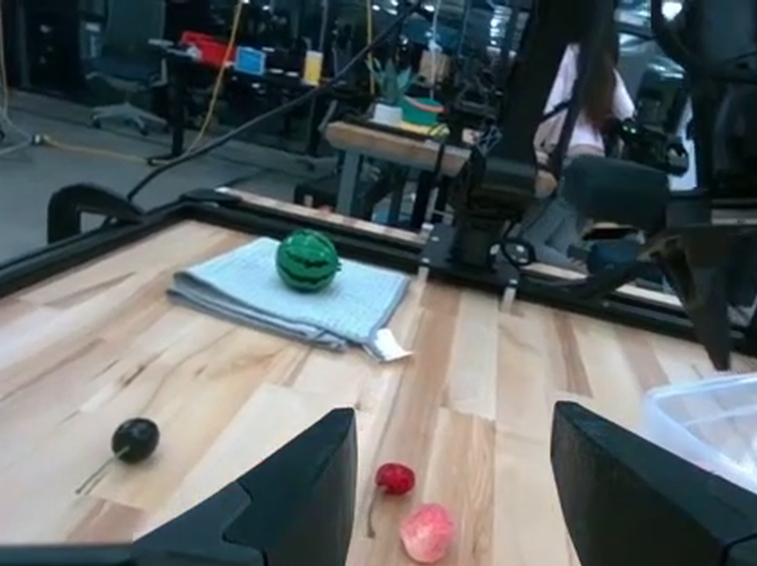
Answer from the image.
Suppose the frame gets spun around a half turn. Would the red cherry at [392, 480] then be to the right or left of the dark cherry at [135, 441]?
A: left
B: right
A
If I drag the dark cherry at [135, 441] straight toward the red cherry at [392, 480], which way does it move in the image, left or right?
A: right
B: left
A
